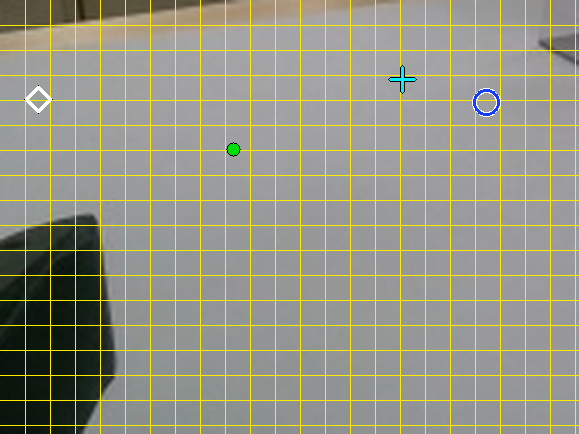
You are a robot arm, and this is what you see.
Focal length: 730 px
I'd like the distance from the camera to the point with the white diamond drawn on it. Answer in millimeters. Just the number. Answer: 386
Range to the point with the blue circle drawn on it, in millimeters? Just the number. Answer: 393
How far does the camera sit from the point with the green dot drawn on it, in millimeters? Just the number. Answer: 347
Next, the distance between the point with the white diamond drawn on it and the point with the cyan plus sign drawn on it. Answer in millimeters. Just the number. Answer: 195
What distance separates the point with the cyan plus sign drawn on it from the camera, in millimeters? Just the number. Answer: 415
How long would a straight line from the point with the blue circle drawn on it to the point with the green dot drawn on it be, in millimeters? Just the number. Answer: 145
